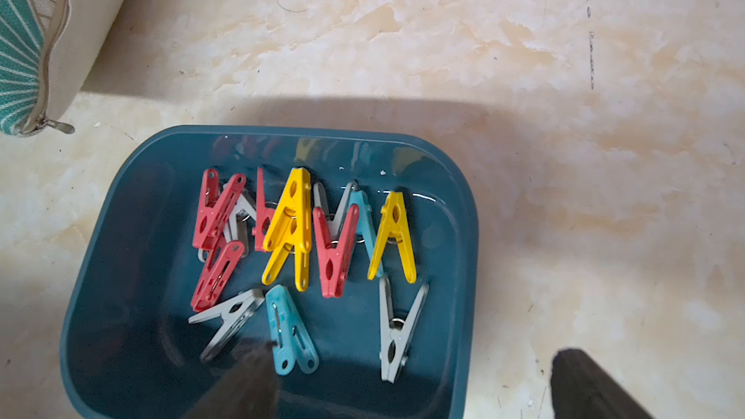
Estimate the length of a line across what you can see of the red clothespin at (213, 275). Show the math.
Real size ≈ 5.6 cm
Endpoints: (195, 310), (233, 240)
Size in pixels = √((233 - 195)² + (310 - 240)²) = 80 px
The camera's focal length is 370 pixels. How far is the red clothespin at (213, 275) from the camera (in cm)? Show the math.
Distance = focal length · real size / size in pixels = 370 · 5.6 / 80 = 25.9 cm
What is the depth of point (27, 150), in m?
0.38
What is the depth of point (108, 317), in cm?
24.7
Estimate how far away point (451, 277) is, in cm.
23.7
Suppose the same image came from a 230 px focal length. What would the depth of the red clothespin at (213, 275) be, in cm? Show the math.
Distance = focal length · real size / size in pixels = 230 · 5.6 / 80 = 16.1 cm
